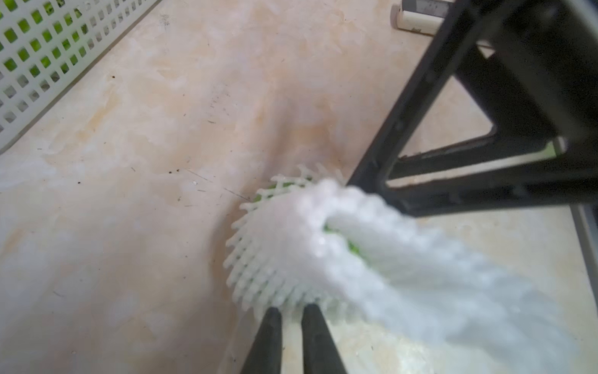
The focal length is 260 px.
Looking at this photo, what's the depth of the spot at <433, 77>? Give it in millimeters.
Approximately 73 millimeters.
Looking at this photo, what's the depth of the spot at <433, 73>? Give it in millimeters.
Approximately 72 millimeters.
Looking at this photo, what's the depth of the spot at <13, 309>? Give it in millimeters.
Approximately 139 millimeters.
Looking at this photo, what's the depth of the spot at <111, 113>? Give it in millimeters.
Approximately 206 millimeters.
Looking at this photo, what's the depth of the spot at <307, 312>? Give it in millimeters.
Approximately 91 millimeters.
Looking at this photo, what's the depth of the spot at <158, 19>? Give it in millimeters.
Approximately 270 millimeters.
